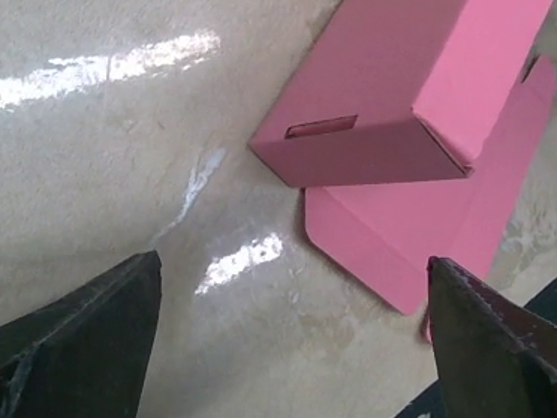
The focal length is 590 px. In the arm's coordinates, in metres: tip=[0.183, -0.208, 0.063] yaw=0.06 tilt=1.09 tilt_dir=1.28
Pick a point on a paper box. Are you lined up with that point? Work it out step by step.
Paper box: at (382, 229)
Where the gripper would land, going straight down: (207, 265)
Offset right in the picture ≈ 0.075 m
Offset up in the picture ≈ 0.014 m
Picture right, in the arm's axes = (cos(yaw), sin(yaw)) = (cos(0.06), sin(0.06)) = (0.998, 0.060)
Picture up, in the arm's axes = (-sin(yaw), cos(yaw)) = (-0.060, 0.998)
Move = offset right × picture right + offset up × picture up = 0.075 × (0.998, 0.060) + 0.014 × (-0.060, 0.998) = (0.074, 0.018) m
Goal = tip + move = (0.183, -0.208) + (0.074, 0.018) = (0.257, -0.190) m
Distance to move = √(0.074² + 0.018²) = 0.076 m
Lined up (within 0.02 m)? 0.076 ≥ 0.02, so no
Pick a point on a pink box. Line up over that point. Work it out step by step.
Pink box: at (396, 98)
Where the gripper would land, going straight down: (207, 265)
Offset right in the picture ≈ 0.021 m
Offset up in the picture ≈ 0.044 m
Picture right, in the arm's axes = (cos(yaw), sin(yaw)) = (cos(0.06), sin(0.06)) = (0.998, 0.060)
Picture up, in the arm's axes = (-sin(yaw), cos(yaw)) = (-0.060, 0.998)
Move = offset right × picture right + offset up × picture up = 0.021 × (0.998, 0.060) + 0.044 × (-0.060, 0.998) = (0.018, 0.045) m
Goal = tip + move = (0.183, -0.208) + (0.018, 0.045) = (0.201, -0.163) m
Distance to move = √(0.018² + 0.045²) = 0.048 m
Lined up to begin with (within 0.02 m)? 0.048 ≥ 0.02, so no
